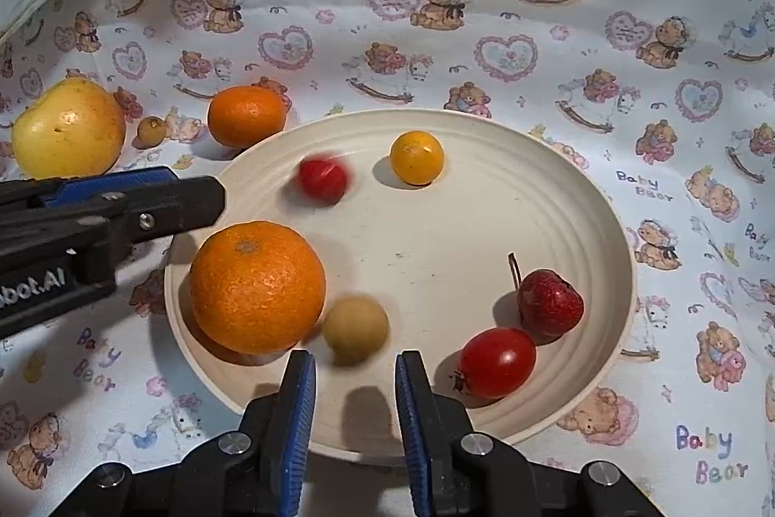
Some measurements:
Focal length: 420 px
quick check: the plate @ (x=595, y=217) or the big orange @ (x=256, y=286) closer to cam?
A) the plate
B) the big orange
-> B
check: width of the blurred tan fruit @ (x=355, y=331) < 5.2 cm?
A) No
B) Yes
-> B
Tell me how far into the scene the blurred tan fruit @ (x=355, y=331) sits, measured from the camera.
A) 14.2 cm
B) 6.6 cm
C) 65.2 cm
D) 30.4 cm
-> A
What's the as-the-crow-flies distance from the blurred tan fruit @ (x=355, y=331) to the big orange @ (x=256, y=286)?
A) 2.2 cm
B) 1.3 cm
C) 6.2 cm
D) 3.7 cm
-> D
